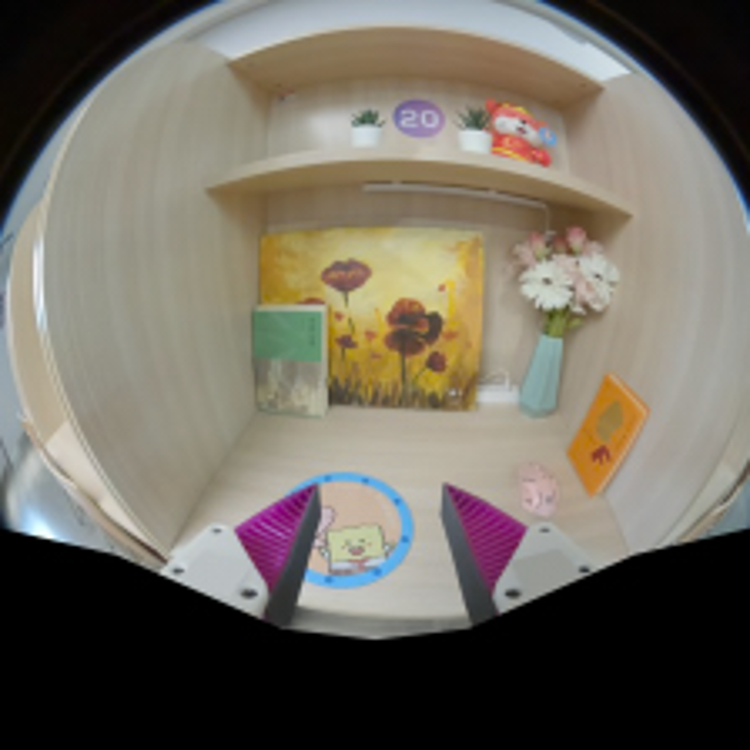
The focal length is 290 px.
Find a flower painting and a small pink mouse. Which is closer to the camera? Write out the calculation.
Flower painting: at (369, 319), depth ≈ 61.3 cm
Small pink mouse: at (537, 497), depth ≈ 38.5 cm
Compare the depths: 38.5 < 61.3
Closer to the camera: small pink mouse
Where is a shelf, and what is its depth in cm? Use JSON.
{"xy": [420, 175], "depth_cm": 43.4}
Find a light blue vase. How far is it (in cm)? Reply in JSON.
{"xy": [544, 369], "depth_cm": 55.0}
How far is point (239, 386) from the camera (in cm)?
57.2
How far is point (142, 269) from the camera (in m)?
0.270
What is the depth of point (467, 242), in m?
0.539
